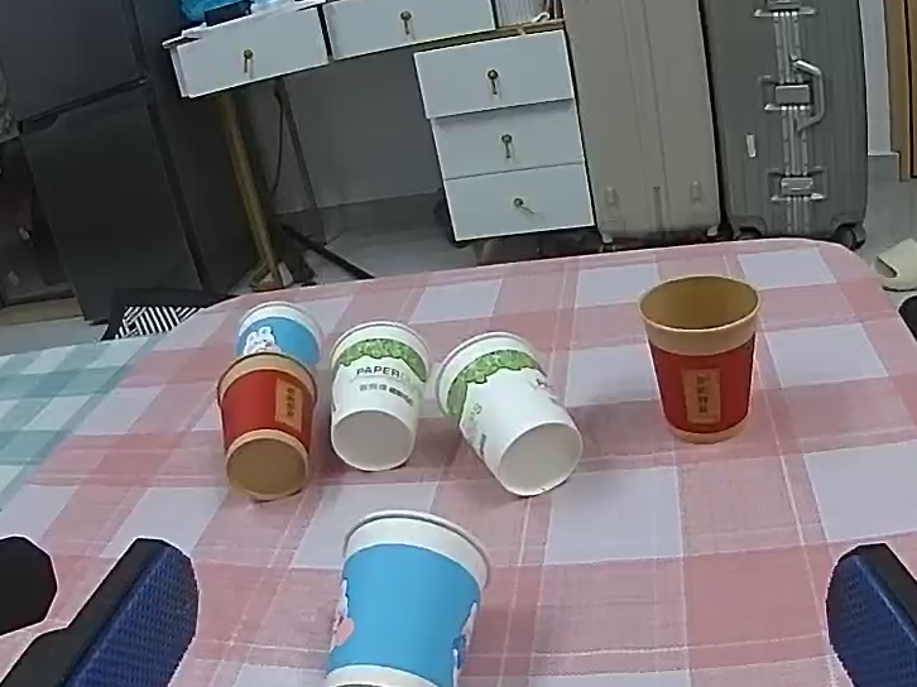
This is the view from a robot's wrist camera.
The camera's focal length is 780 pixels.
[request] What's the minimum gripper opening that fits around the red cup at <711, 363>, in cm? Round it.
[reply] 6 centimetres
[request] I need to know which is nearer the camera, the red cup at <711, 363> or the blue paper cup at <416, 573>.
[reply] the blue paper cup
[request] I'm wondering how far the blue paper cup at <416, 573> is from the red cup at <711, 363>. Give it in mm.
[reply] 213 millimetres
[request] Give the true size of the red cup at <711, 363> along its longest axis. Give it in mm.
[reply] 102 millimetres
